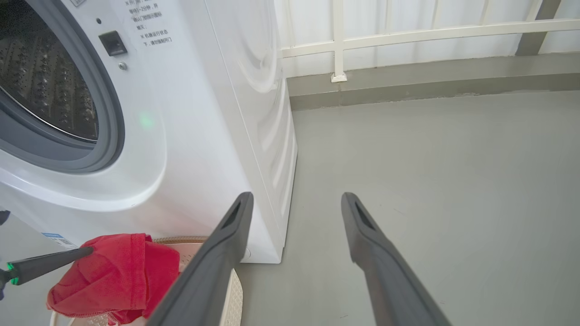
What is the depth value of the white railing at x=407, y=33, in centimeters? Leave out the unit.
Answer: 92
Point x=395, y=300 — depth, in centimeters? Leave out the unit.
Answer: 6
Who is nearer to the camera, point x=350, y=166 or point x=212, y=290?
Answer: point x=212, y=290
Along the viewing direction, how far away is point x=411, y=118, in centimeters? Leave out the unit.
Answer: 87
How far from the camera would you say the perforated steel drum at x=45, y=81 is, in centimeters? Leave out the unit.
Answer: 47
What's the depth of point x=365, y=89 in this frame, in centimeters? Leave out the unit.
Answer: 97
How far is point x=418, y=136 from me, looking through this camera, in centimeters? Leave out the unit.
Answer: 78
